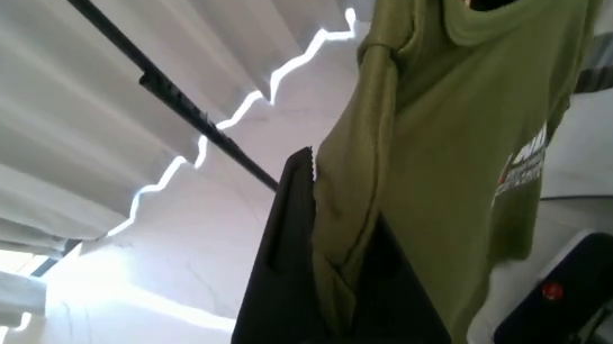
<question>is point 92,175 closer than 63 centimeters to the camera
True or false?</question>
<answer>False</answer>
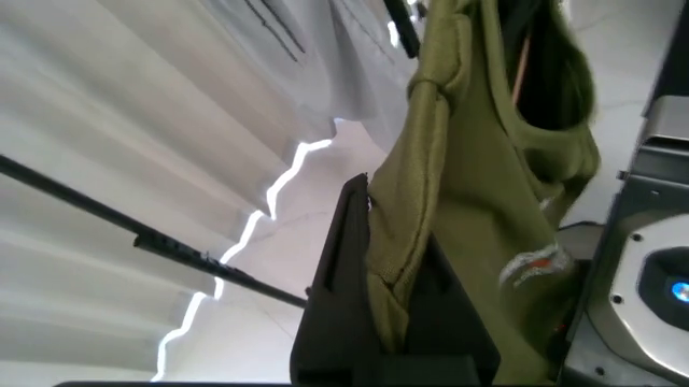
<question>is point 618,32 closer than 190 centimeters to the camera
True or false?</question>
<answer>True</answer>
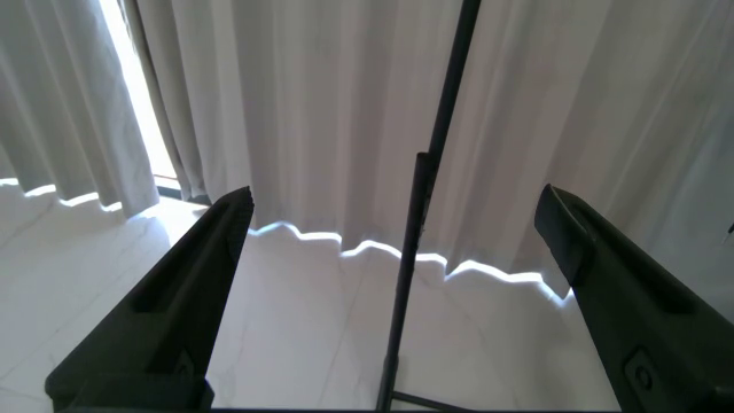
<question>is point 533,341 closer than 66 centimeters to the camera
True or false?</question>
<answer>False</answer>
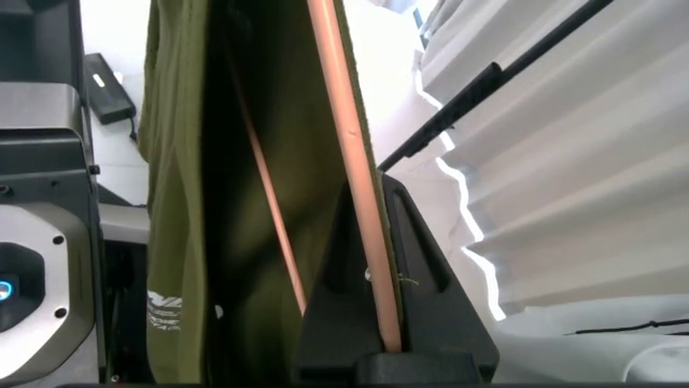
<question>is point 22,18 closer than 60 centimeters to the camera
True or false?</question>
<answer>True</answer>
